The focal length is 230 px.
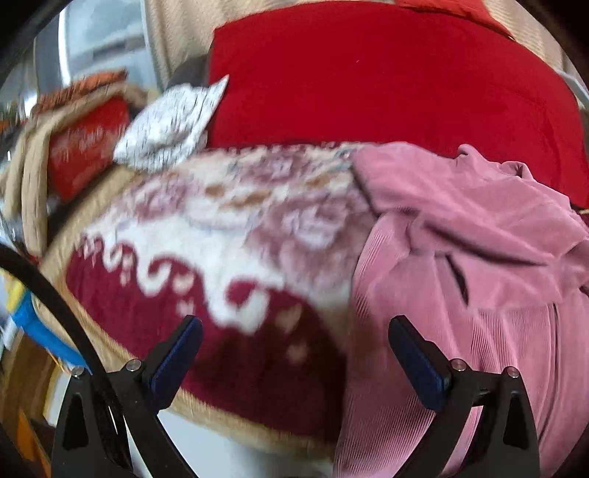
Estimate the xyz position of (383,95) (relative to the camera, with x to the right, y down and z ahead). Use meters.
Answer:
(0.204, -0.357, 0.388)

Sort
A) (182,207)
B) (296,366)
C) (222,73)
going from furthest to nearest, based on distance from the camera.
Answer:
(222,73) → (182,207) → (296,366)

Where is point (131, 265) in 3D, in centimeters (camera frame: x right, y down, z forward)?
(-18.6, 1.5, 21.1)

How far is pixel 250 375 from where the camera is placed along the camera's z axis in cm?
13.2

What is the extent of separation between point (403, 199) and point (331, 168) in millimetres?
153

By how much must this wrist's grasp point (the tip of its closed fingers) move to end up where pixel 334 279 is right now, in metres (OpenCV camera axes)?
(0.031, -0.015, 0.032)

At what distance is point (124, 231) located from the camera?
0.261 m

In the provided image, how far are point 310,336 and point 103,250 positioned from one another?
0.310 meters

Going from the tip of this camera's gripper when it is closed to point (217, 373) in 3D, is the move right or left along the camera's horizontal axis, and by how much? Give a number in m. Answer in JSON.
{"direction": "left", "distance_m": 0.054}

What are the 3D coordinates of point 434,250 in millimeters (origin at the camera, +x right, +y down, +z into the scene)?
(99, -1, 137)

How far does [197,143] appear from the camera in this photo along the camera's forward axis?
1.605 ft

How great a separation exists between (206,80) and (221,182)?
0.534 metres

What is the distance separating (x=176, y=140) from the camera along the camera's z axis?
44.0 cm

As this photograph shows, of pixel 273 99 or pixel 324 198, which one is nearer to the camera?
pixel 324 198

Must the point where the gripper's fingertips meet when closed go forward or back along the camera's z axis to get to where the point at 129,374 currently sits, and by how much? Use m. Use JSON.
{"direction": "back", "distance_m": 0.075}

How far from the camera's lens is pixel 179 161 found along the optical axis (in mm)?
448

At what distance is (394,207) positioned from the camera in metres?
0.158

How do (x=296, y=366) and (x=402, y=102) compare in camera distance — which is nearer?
(x=296, y=366)

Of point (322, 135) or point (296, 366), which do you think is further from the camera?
point (322, 135)

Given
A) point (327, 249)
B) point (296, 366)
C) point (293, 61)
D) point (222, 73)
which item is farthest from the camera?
point (222, 73)

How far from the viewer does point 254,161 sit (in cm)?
37.5

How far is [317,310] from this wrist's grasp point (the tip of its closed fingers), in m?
0.025

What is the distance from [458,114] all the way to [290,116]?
1.323ft

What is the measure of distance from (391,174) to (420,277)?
102 millimetres

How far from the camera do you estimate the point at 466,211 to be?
177mm

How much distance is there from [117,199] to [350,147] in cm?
49.5

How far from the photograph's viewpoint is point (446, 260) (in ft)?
0.446
